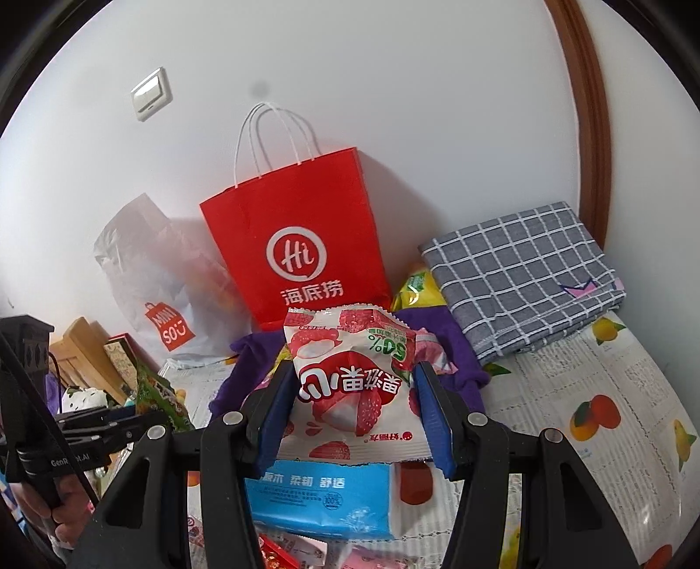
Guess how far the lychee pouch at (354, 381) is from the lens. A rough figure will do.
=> It's about 4 inches away.
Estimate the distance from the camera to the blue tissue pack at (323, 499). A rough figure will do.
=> Around 7 inches.
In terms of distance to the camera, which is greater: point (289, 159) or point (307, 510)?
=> That's point (289, 159).
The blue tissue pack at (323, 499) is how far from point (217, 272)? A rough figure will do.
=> Around 16 inches, point to point.
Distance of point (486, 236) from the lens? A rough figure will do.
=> Around 16 inches.
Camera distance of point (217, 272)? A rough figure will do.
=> Close to 17 inches.
